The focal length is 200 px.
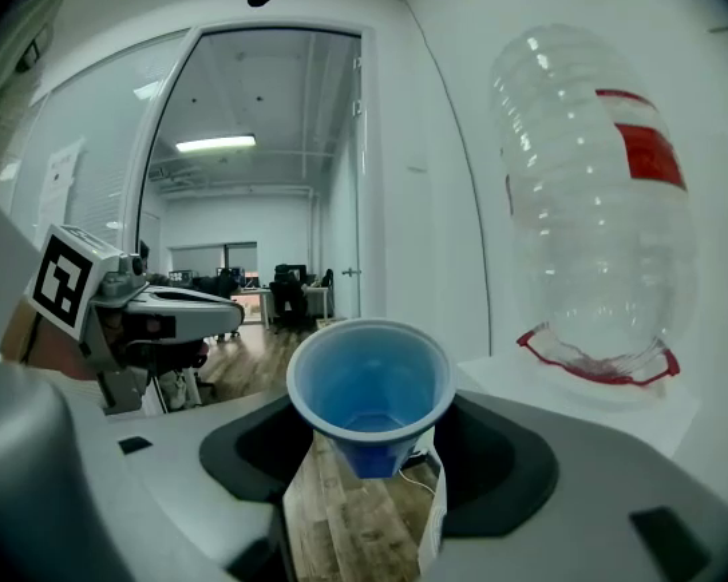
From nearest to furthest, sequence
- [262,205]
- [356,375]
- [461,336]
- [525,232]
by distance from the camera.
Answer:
[356,375] < [525,232] < [461,336] < [262,205]

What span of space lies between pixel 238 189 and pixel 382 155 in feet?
13.92

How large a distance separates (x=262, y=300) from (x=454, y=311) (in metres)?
3.77

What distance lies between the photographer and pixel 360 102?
27.46 inches

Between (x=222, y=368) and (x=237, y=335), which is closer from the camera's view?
(x=222, y=368)

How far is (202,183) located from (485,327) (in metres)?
5.27

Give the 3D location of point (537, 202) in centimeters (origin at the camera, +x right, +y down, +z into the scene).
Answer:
(19.9, -10.2, 17.7)

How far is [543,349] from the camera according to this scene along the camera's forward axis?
216 millimetres

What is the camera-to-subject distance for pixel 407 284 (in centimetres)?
76.0

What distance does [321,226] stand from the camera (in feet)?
13.47

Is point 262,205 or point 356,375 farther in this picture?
point 262,205

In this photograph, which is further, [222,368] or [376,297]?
[222,368]

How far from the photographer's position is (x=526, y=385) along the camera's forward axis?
0.20 m

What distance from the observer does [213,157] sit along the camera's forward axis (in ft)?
9.35

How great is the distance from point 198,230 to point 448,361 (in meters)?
5.11

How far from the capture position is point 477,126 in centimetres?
47.0

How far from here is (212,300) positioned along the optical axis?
0.18 metres

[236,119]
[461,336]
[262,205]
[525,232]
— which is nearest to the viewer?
[525,232]

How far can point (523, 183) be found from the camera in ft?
0.61

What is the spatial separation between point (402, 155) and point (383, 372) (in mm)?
858

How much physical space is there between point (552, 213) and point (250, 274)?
4.60 m

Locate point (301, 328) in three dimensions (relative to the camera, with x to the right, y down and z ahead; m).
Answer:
(-1.175, 0.708, 3.705)

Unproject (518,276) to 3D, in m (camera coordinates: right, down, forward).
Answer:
(0.384, -0.036, 0.426)
